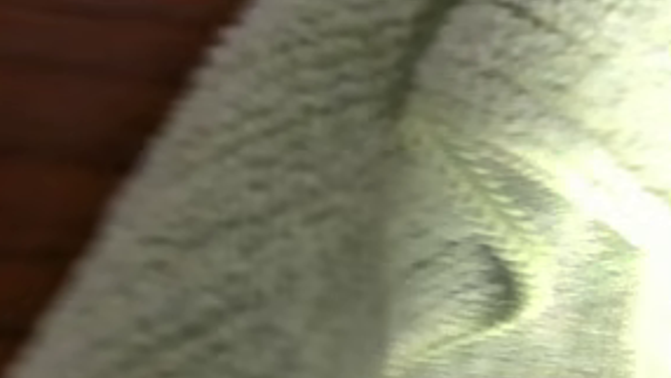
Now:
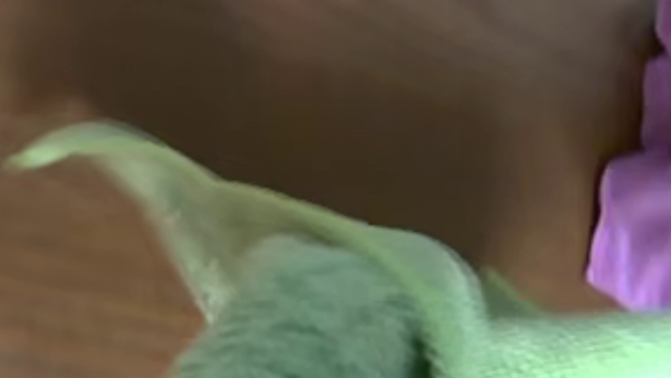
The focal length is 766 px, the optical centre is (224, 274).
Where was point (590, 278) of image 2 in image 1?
out of view
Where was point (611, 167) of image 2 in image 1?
out of view
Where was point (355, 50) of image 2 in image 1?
out of view
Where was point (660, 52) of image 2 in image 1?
out of view
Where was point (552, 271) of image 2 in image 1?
out of view
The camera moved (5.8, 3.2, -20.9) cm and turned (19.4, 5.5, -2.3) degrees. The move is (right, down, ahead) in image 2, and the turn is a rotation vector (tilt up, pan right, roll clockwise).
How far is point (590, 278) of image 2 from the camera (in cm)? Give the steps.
Match in image 1: out of view, so can't triangulate
Depth by eye ≈ 46.1 cm
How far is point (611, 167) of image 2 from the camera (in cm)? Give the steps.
Match in image 1: out of view, so can't triangulate
Depth by eye ≈ 46.7 cm
